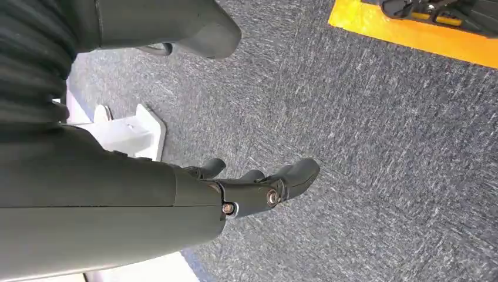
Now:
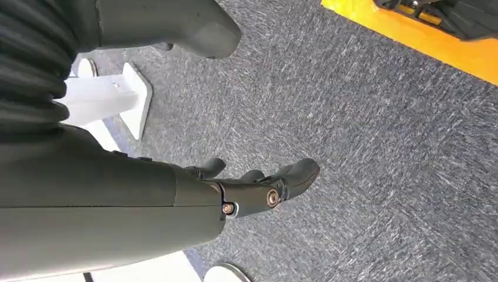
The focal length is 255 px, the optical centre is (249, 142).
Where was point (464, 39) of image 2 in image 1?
[492, 35]
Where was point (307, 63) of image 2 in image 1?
[321, 82]
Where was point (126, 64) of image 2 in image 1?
[139, 105]
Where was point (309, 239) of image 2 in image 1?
[348, 270]
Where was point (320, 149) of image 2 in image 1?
[347, 169]
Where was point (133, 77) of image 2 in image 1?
[146, 118]
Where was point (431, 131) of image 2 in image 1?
[472, 137]
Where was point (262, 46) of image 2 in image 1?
[272, 71]
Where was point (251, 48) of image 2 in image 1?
[261, 75]
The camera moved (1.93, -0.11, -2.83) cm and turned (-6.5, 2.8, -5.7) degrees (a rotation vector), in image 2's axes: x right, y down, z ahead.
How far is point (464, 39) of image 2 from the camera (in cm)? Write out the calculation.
Same point in image 1: (492, 35)
Lens distortion: small
Without the rotation = (492, 35) rotated by (6.5, -2.8, 5.7) degrees = (491, 30)
Parallax in x = 491 - 464 = 27 px
Pixels from centre = 491 - 249 = 242 px
Depth = (focal length * move right - pixels from centre * move ahead) / parallax = (255 * 1.93 - 242 * (-2.83)) / 27 = (492.15 - (-684.86)) / 27 = 1177.01 / 27 = 43.6 cm
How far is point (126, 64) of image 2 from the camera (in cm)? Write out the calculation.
Same point in image 1: (139, 105)
Lens distortion: small
Without the rotation = (139, 105) rotated by (6.5, -2.8, 5.7) degrees = (127, 62)
Parallax in y = 62 - 64 = -2 px, too small to triangulate
Depth by eye ~ 131.8 cm
